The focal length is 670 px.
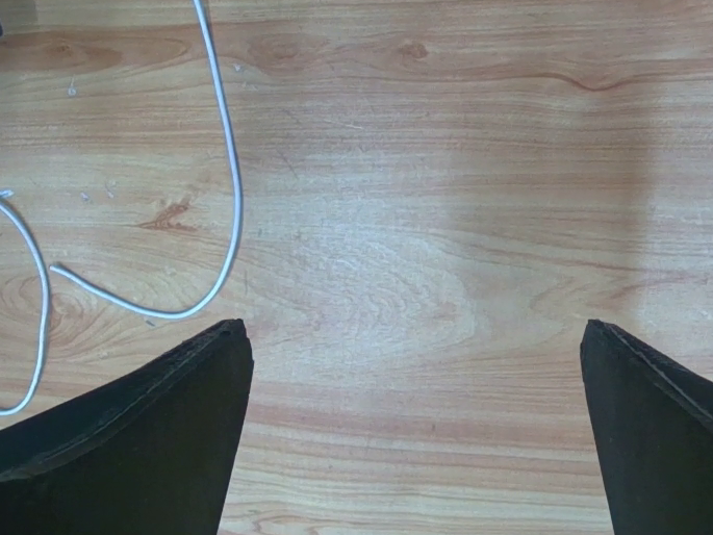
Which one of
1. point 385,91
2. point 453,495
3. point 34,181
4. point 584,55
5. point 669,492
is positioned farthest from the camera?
point 34,181

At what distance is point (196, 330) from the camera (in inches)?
10.65

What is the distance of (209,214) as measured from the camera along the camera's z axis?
0.845 feet

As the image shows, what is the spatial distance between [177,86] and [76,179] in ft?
0.190

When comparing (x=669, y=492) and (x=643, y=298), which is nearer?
(x=669, y=492)

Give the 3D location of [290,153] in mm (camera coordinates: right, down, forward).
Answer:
(-23, -41, 243)

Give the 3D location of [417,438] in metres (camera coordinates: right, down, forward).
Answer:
(0.024, 0.065, 0.253)

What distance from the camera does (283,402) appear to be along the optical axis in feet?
0.874

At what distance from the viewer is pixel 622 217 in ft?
0.700

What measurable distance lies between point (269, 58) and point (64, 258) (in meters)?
0.120

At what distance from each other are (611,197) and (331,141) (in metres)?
0.097

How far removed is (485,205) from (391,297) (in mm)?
48

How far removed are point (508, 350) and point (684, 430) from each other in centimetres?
14.7

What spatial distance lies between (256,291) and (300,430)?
5.7 centimetres

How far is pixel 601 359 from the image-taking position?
0.426ft

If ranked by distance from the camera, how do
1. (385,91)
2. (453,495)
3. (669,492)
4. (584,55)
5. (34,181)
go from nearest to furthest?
(669,492), (584,55), (385,91), (453,495), (34,181)

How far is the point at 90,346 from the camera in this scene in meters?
0.287

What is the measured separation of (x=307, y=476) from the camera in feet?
0.888

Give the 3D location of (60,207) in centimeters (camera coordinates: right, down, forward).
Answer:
(-11.6, -2.4, 27.6)

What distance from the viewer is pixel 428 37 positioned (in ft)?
0.720

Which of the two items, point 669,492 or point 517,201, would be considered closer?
point 669,492

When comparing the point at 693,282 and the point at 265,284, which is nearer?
the point at 693,282

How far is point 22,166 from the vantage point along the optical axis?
0.277 meters
